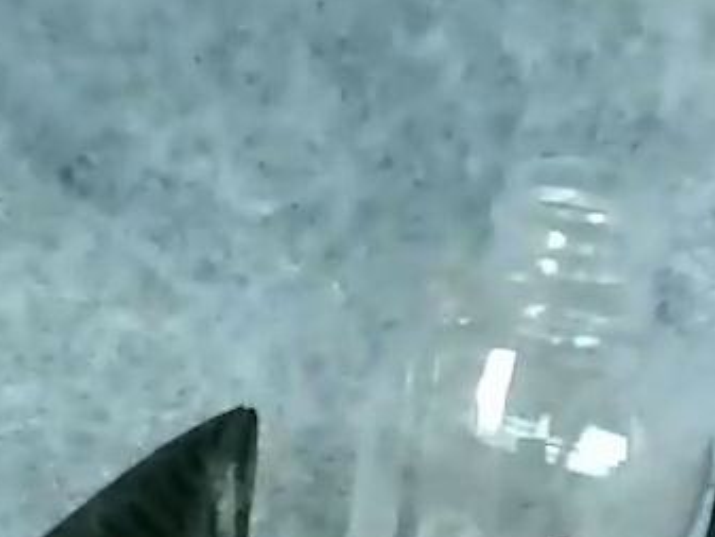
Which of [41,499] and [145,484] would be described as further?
[41,499]

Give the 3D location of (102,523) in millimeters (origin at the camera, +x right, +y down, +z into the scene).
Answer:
(-27, 27, 100)

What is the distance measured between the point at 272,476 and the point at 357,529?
1.6 centimetres

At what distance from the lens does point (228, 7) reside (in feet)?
0.382

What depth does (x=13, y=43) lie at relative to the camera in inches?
4.74

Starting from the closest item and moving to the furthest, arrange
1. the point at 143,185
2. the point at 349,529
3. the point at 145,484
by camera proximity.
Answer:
the point at 145,484, the point at 143,185, the point at 349,529

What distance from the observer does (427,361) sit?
13.8cm

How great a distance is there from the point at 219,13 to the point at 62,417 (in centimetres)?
6.8

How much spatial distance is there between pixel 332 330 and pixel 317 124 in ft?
0.101

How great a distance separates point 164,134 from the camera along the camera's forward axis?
0.409ft

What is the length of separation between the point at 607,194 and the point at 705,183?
1.2 cm

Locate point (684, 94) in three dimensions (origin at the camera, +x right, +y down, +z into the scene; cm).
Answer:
(4.0, -2.1, 11.8)

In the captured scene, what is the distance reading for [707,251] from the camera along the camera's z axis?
0.127 meters

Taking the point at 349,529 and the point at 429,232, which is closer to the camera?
the point at 429,232

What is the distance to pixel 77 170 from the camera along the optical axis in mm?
128

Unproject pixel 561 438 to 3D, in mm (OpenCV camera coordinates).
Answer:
(28, 24, 134)

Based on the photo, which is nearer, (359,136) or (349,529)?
(359,136)

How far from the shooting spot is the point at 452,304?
133 millimetres

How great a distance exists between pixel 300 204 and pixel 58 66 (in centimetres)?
3.5

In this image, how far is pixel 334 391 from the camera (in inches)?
5.56

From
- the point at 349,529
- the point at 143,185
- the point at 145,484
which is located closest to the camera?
the point at 145,484

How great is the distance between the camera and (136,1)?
117mm

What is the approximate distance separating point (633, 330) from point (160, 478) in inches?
2.65
